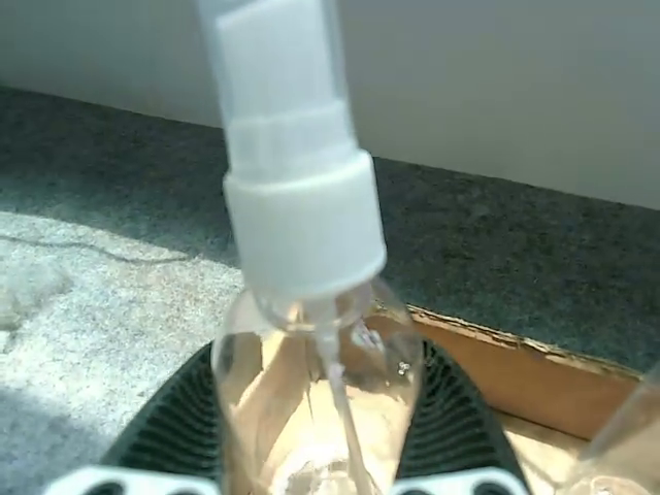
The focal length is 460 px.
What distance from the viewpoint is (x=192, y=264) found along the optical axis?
0.236 metres

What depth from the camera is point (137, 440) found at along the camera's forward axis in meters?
0.080

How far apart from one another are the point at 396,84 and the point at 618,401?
0.187m

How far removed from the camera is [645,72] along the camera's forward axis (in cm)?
21.0

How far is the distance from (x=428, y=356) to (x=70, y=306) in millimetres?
185

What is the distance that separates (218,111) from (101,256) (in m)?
0.130

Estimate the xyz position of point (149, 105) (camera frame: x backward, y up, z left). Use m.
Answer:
(-0.336, 0.102, 0.139)

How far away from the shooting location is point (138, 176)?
0.946 feet

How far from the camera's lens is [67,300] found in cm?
22.2

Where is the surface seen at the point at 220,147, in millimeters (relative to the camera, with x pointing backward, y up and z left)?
(-308, 66, 81)

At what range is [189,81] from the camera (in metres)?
0.310

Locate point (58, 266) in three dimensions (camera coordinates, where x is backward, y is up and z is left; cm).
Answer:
(-23.8, -1.0, 14.5)

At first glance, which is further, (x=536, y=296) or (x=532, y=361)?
(x=536, y=296)

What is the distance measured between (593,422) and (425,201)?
0.461 ft

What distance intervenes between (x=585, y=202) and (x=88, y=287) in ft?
0.866

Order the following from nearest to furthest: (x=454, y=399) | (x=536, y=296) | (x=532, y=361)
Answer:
(x=454, y=399), (x=532, y=361), (x=536, y=296)

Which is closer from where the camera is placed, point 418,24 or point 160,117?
point 418,24

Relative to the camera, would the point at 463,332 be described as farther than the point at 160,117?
No

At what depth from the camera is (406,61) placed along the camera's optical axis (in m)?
0.247

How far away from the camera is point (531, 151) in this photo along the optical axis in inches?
10.08

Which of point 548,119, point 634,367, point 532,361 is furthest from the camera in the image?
point 548,119

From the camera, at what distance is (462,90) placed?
0.810 feet

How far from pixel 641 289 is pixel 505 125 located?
4.14 inches
